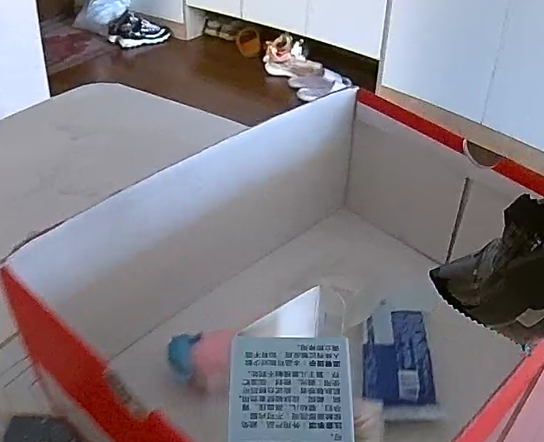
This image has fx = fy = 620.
Prompt: Estimate the camera's range to the surface at column 148, row 165.
Response: About 19.1 inches

Prompt: Determine the distance from the surface at column 148, row 165 to the surface at column 445, row 191.
Response: About 9.1 inches

Prompt: which is deeper the surface at column 298, row 440 or the surface at column 253, row 44
Response: The surface at column 253, row 44

Prompt: Which is closer to where the photo was taken from, the surface at column 78, row 277 or the surface at column 445, row 191?
Response: The surface at column 78, row 277

Prompt: Please compute the straight-line distance between the surface at column 78, row 277 and the surface at column 298, row 440.
Response: About 8.8 inches

